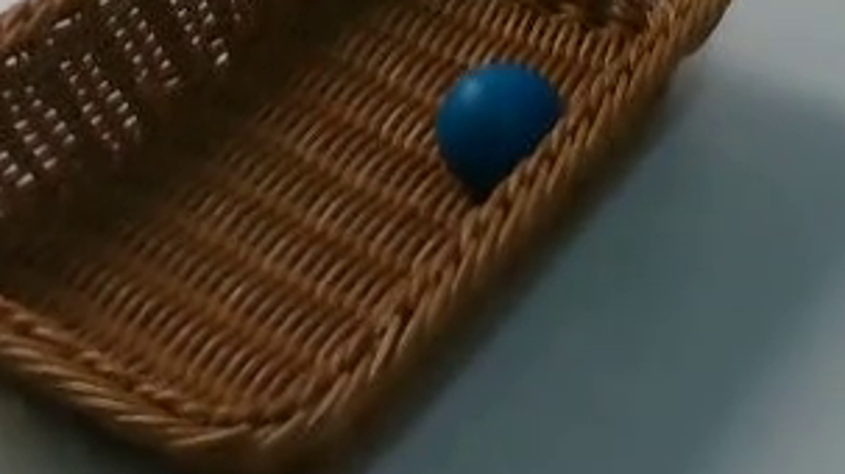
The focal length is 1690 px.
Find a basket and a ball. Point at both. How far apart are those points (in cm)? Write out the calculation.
Basket: pixel (283, 124), depth ≈ 60.0 cm
Ball: pixel (500, 124), depth ≈ 54.5 cm
Offset in the image plane ≈ 7.8 cm
Depth offset = 60.0 - 54.5 = 5.5 cm
Total distance = sqrt(offset in the image plane^2 + depth offset^2) = sqrt(7.8^2 + 5.5^2) = 9.5 cm
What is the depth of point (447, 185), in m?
0.575
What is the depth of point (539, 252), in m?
0.569
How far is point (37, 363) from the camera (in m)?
0.449
